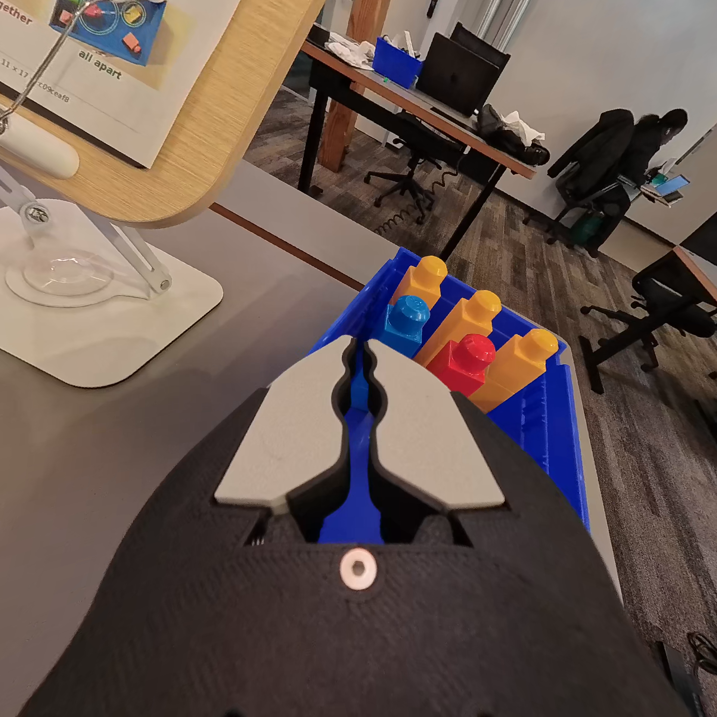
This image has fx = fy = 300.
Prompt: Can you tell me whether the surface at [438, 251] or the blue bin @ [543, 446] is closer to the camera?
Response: The blue bin @ [543, 446].

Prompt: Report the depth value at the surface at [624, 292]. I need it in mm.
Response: 3356 mm.

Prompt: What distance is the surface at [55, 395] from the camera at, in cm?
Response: 22.8 cm.

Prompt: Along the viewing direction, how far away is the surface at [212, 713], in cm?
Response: 3.7 cm.

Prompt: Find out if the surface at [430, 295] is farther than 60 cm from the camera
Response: No.

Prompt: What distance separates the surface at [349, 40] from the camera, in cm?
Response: 154.3 cm.

